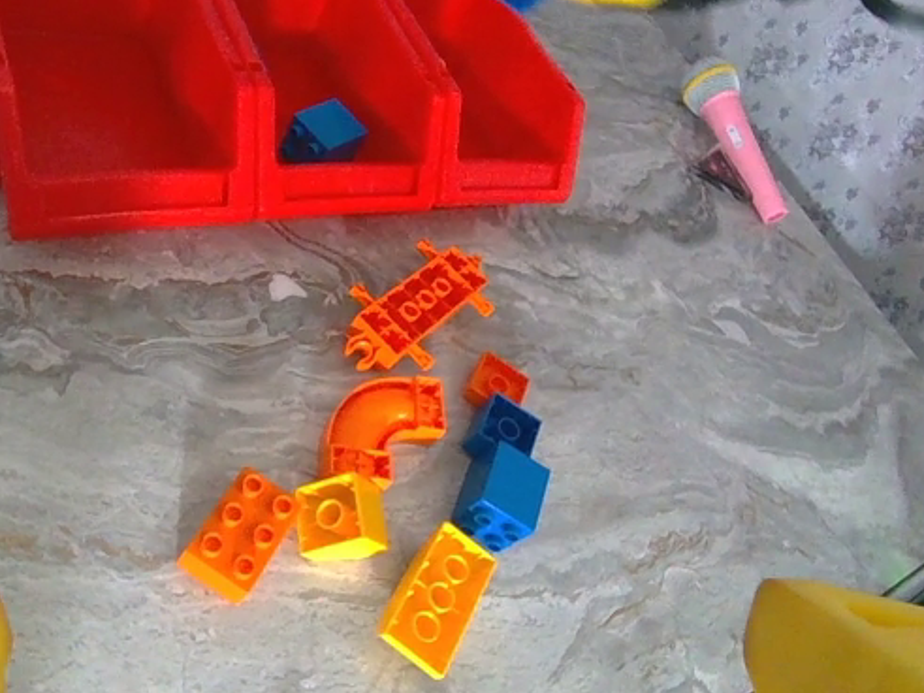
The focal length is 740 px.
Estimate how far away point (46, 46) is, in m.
0.431
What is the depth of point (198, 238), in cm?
40.7
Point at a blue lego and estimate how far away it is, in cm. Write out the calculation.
Location: (322, 130)
Opposite edges: (288, 130), (366, 130)
Span in pixels = 366 − 288 = 78 px
Real span ≈ 4.8 cm
Depth = focal length × real span / span in pixels = 740 × 4.8 / 78 = 45.5 cm
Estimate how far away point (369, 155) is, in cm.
48.5
